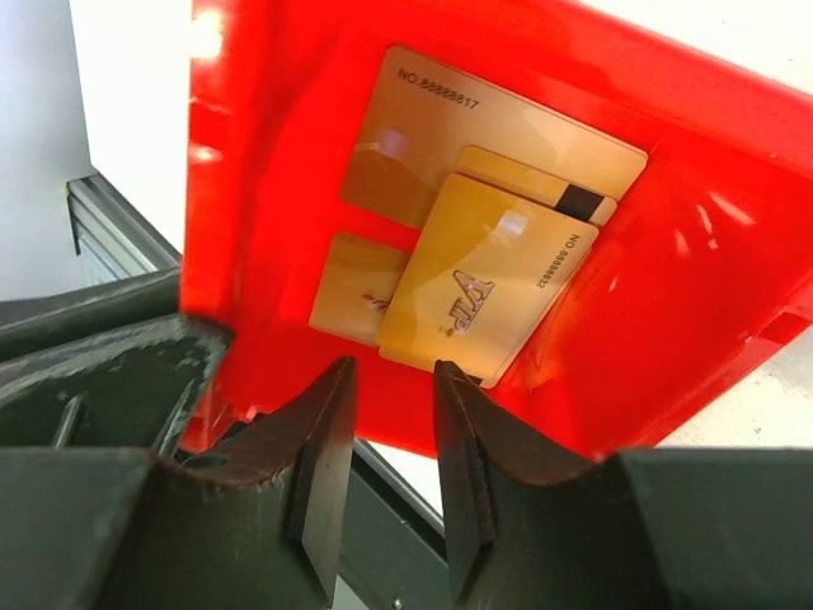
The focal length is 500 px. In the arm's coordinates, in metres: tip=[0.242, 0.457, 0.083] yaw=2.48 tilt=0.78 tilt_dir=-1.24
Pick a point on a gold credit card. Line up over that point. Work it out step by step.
Gold credit card: at (496, 254)
Where the gripper would land: (482, 307)
Offset right in the image ≈ 0.003 m
Offset up in the image ≈ 0.022 m
Image right, in the arm's axes = (cos(yaw), sin(yaw)) = (cos(2.48), sin(2.48)) = (-0.789, 0.614)
Image up, in the arm's axes = (-sin(yaw), cos(yaw)) = (-0.614, -0.789)
Move = offset right × image right + offset up × image up = 0.003 × (-0.789, 0.614) + 0.022 × (-0.614, -0.789) = (-0.016, -0.016) m
Target = tip + move = (0.242, 0.457) + (-0.016, -0.016) = (0.226, 0.441) m
Length of the move = √((-0.016)² + (-0.016)²) = 0.023 m
Lined up before moving (within 0.02 m)? 0.023 ≥ 0.02, so no
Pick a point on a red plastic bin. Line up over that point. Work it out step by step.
Red plastic bin: at (692, 286)
Where the gripper would land: (482, 307)
Offset right in the image ≈ 0.066 m
Offset up in the image ≈ 0.035 m
Image right, in the arm's axes = (cos(yaw), sin(yaw)) = (cos(2.48), sin(2.48)) = (-0.789, 0.614)
Image up, in the arm's axes = (-sin(yaw), cos(yaw)) = (-0.614, -0.789)
Move = offset right × image right + offset up × image up = 0.066 × (-0.789, 0.614) + 0.035 × (-0.614, -0.789) = (-0.074, 0.013) m
Target = tip + move = (0.242, 0.457) + (-0.074, 0.013) = (0.168, 0.470) m
Length of the move = √((-0.074)² + 0.013²) = 0.075 m
Lined up before moving (within 0.02 m)? 0.075 ≥ 0.02, so no
